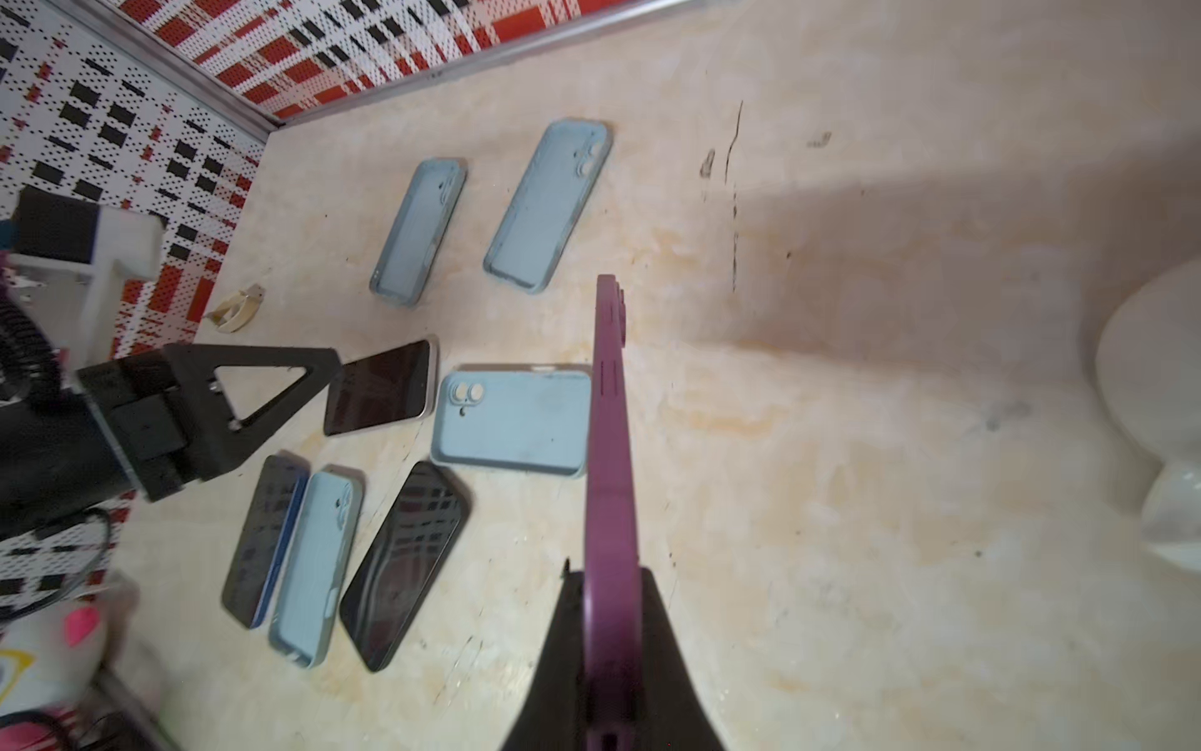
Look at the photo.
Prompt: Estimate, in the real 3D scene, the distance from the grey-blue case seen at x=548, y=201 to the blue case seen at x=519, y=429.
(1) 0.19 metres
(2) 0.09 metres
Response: 1

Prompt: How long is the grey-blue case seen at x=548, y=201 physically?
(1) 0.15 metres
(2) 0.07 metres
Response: 1

